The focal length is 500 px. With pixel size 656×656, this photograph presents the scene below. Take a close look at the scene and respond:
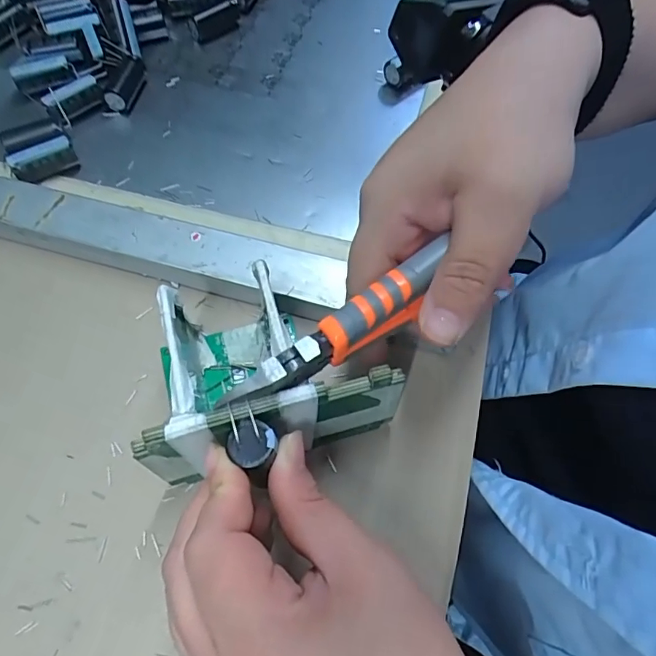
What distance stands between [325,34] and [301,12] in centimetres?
3.1

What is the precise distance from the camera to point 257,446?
178 mm

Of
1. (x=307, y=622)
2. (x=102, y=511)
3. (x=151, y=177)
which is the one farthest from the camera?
(x=151, y=177)

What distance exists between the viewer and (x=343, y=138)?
0.331 meters

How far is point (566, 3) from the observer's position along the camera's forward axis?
178mm

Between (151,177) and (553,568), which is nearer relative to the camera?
(553,568)

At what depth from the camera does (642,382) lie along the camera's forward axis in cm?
17.4

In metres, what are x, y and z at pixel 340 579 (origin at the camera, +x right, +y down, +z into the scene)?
(0.004, 0.079, 0.155)

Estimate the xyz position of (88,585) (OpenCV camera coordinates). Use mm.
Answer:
(-103, 110, 212)

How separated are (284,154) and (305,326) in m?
0.126

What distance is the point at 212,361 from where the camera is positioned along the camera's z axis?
0.254m

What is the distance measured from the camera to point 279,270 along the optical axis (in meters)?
0.260

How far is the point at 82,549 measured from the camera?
0.718ft

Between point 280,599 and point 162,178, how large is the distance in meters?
0.261

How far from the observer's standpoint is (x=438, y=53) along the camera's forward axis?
22.0 cm

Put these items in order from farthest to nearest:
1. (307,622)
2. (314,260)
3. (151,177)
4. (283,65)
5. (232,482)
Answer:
(283,65)
(151,177)
(314,260)
(232,482)
(307,622)

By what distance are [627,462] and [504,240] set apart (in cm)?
8.8

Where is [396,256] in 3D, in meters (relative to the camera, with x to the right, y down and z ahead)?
(0.027, -0.028, 0.192)

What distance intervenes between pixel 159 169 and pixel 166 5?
15.5cm

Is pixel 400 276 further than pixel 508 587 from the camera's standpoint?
No

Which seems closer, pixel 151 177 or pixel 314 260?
pixel 314 260

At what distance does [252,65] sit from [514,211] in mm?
280

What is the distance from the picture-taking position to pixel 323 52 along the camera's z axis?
14.76 inches
